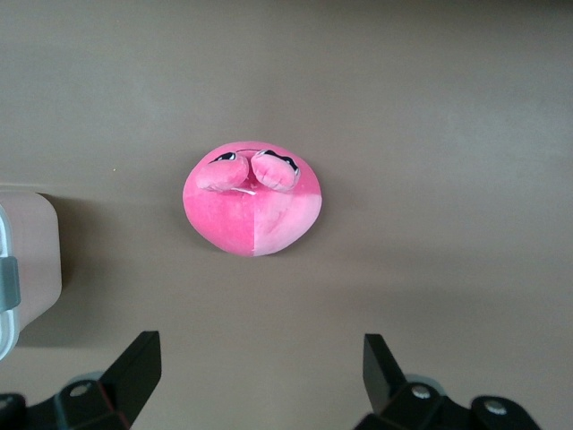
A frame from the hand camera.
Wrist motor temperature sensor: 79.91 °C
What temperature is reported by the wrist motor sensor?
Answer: The wrist motor sensor reports a temperature of 79.91 °C.
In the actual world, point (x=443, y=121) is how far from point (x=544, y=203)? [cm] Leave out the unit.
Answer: 21.7
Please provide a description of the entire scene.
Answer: A round pink plush toy with a face and two stubby protrusions rests on a plain grey surface. A pale container with a grey-blue clasp is partly visible at the left edge. Two black gripper fingers extend into view from the bottom of the image.
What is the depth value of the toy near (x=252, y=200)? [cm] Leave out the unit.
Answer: 42.4
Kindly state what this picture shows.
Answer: The picture shows a pink plush toy on a grey surface, with part of a pale container at the left and two black gripper fingers at the bottom.
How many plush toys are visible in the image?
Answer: There is one plush toy visible.
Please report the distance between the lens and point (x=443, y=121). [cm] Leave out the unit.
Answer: 53.9
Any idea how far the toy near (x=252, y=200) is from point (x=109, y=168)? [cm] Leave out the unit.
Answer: 27.0
